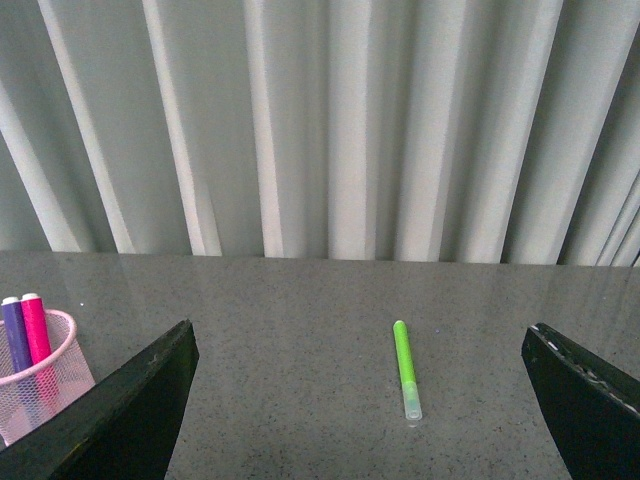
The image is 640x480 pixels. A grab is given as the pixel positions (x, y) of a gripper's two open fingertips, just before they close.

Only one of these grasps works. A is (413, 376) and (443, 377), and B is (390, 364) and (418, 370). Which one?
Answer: B

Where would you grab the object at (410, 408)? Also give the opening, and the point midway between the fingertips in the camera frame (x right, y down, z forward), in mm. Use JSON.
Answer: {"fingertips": [[387, 366], [421, 367]], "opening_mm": 37, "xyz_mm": [93, 136, 442]}

